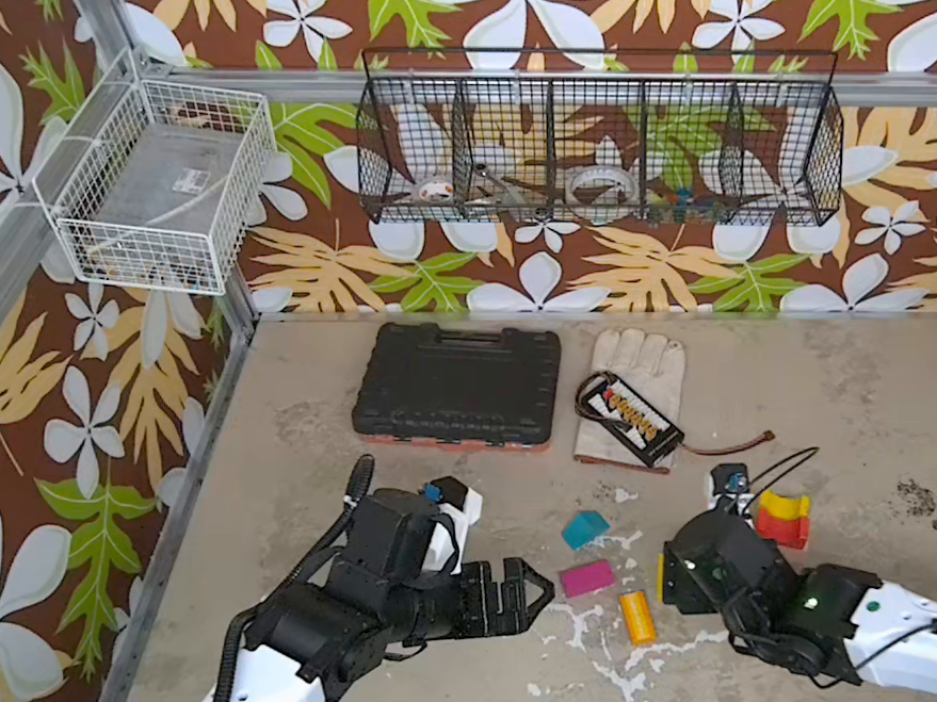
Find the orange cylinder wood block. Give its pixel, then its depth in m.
(642, 625), 0.902 m
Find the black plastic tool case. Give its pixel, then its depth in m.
(419, 384), 1.094 m
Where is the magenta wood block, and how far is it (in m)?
(579, 581), 0.958 m
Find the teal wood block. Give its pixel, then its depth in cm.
(579, 532), 97.7 cm
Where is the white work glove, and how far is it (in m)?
(651, 365), 1.151 m
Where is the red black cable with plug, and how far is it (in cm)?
(769, 435), 108.3 cm
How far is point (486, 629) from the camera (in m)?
0.68
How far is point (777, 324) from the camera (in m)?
1.24
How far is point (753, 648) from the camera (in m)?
0.66
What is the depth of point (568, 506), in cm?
101.8
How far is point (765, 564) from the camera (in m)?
0.64
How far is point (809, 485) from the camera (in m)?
1.04
